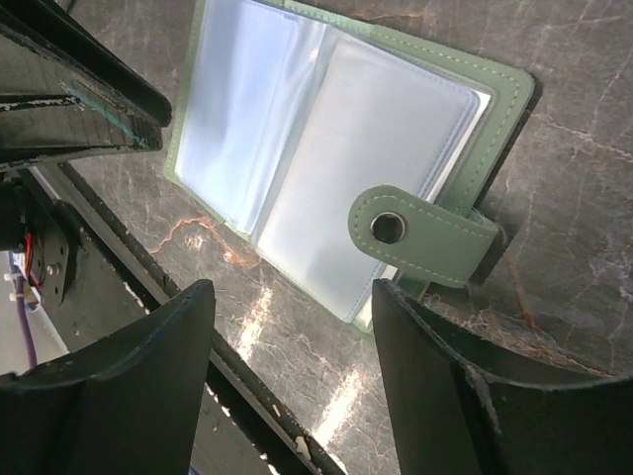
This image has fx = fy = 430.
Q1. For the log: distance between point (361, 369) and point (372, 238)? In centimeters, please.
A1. roughly 7.3 cm

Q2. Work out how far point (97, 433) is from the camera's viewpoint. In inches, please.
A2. roughly 2.4 in

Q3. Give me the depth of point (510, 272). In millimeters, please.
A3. roughly 134 mm

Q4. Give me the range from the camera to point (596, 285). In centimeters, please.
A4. roughly 12.0 cm

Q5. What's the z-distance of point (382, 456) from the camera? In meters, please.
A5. roughly 0.171 m

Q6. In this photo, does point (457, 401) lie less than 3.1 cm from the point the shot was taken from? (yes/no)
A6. no

